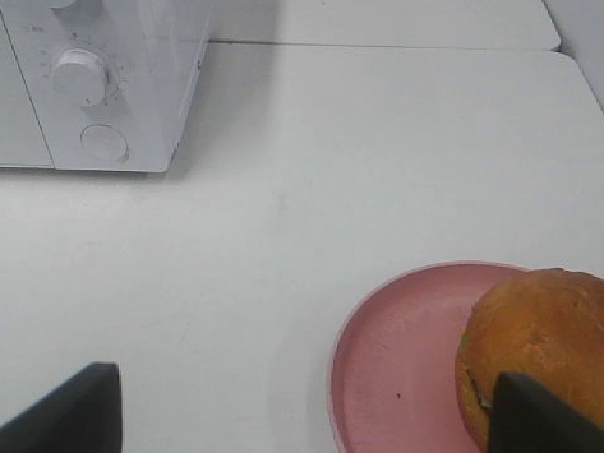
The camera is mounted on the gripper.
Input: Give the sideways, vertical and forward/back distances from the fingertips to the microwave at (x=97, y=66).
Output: left by 142 mm / up by 30 mm / forward by 363 mm
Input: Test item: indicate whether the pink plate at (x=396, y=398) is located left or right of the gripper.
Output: right
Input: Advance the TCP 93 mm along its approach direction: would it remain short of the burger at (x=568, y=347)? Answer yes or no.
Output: yes
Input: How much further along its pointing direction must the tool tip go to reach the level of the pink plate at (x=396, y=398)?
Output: 227 mm
